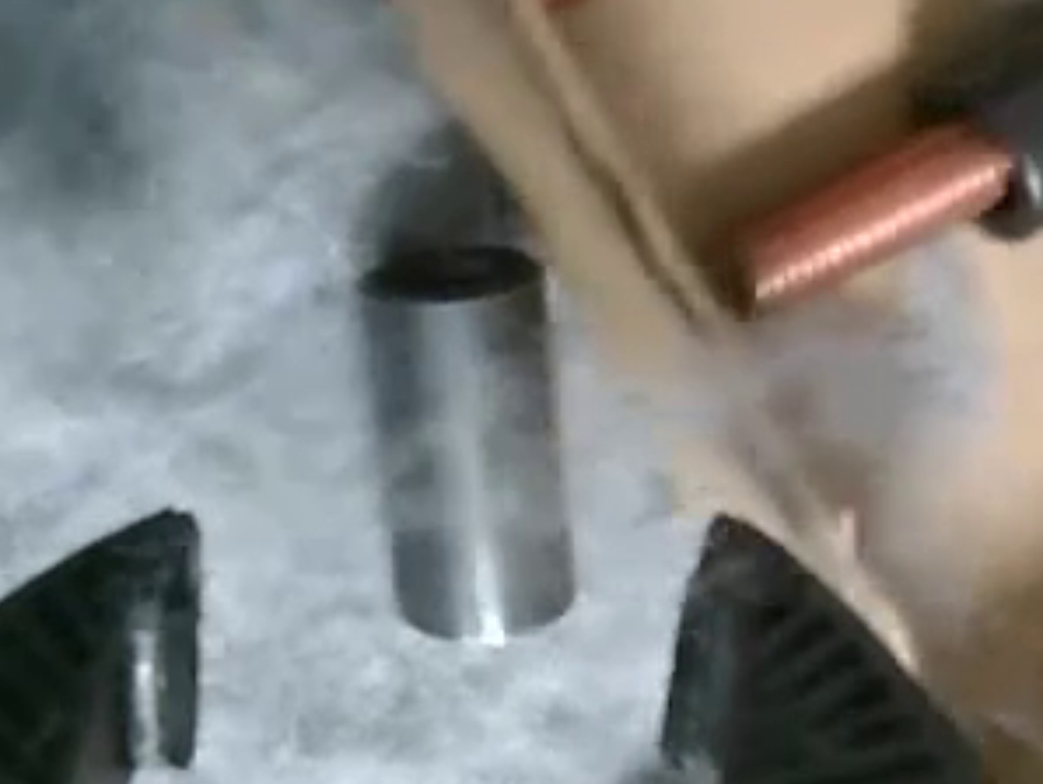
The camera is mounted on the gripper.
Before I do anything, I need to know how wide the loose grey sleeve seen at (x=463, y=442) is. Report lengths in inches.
The loose grey sleeve seen at (x=463, y=442): about 0.7 inches.

